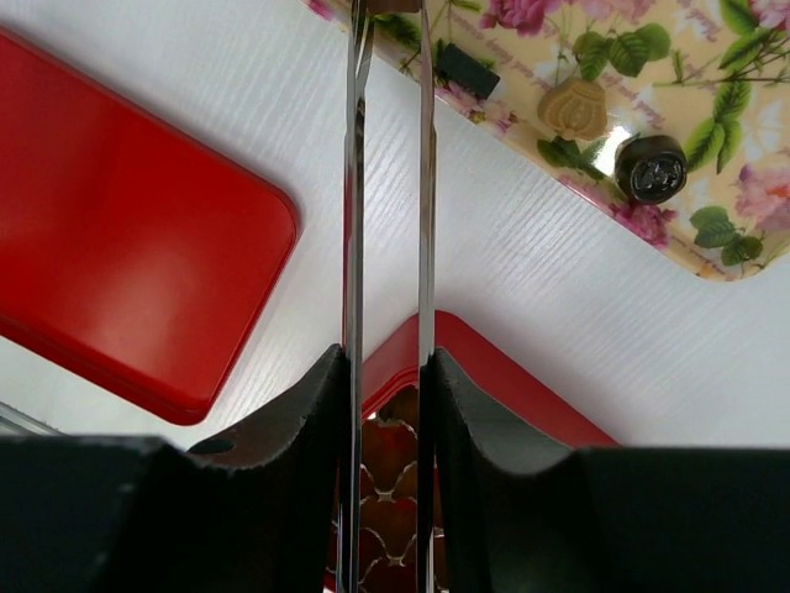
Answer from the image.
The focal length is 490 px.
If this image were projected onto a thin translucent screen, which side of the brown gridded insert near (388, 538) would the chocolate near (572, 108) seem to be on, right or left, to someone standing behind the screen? left
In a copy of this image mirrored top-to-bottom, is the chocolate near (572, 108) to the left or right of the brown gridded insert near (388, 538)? right
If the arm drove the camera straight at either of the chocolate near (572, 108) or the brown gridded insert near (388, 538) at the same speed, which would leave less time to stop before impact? the chocolate
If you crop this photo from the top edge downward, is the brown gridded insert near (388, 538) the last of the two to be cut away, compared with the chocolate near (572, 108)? yes
